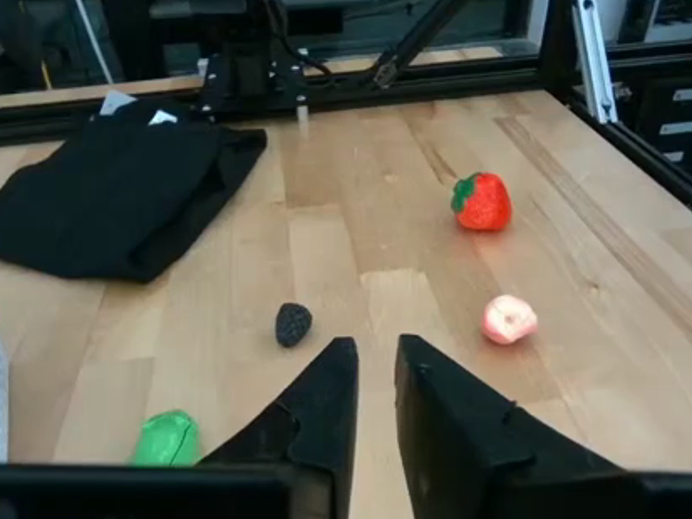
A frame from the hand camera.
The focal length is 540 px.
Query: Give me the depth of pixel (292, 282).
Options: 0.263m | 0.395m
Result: 0.395m
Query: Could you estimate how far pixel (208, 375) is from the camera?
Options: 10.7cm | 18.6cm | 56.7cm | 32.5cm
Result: 32.5cm
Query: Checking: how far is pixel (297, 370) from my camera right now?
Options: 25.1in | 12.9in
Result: 12.9in
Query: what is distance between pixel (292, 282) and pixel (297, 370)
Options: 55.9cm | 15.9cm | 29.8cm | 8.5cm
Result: 8.5cm
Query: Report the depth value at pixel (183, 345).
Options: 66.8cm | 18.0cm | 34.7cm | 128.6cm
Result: 34.7cm
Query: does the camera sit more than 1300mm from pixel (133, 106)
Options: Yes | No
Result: No
